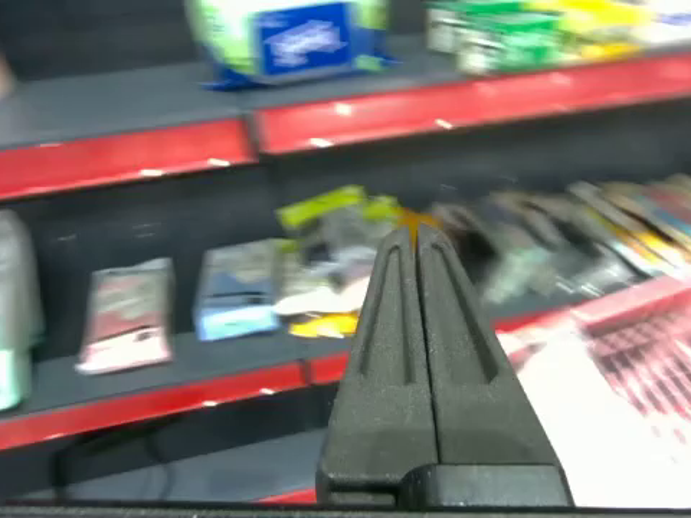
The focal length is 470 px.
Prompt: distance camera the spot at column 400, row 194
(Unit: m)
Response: 0.947 m

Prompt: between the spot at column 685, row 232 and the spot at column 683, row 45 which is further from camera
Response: The spot at column 685, row 232

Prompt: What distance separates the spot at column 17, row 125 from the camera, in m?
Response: 0.457 m

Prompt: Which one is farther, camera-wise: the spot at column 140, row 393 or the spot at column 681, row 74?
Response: The spot at column 140, row 393

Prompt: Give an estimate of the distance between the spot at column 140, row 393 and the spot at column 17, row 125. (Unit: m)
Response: 0.441 m

